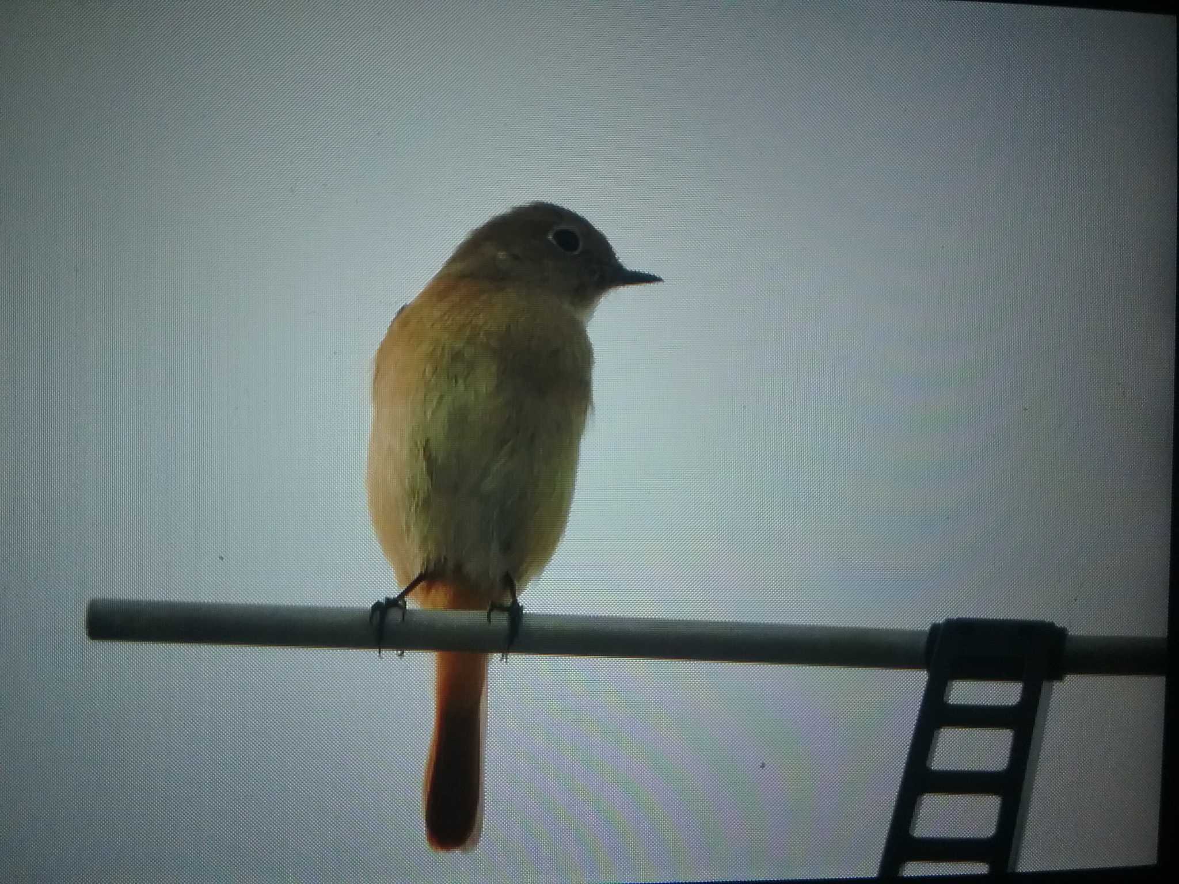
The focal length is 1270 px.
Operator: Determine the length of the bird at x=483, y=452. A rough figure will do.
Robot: about 6 inches
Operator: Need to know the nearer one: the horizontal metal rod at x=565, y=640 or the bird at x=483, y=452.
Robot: the horizontal metal rod
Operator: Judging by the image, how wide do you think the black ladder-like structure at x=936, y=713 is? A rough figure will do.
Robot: about 1 inch
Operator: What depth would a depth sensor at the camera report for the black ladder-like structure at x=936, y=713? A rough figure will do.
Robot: about 10 inches
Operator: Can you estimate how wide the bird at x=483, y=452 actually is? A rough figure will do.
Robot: about 2 inches
